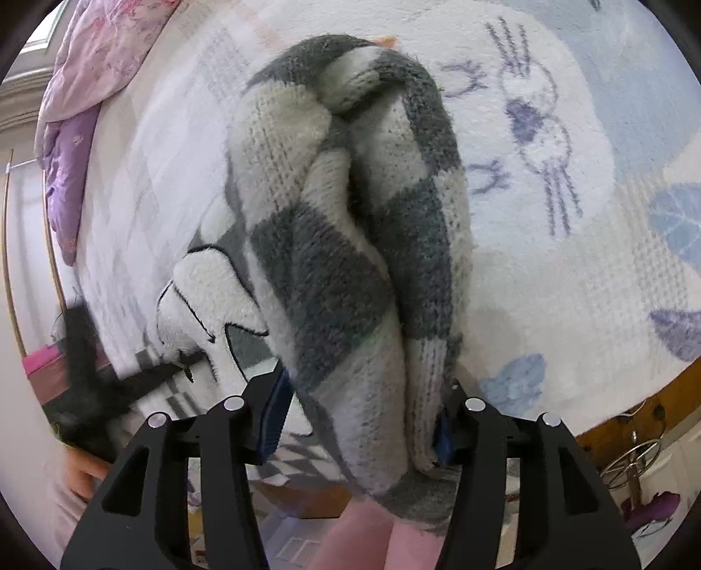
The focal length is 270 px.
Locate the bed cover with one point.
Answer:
(569, 285)

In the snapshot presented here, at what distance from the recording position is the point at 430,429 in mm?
79

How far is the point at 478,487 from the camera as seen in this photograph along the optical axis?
48 mm

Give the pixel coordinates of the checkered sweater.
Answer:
(350,262)

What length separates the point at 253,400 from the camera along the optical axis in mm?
85
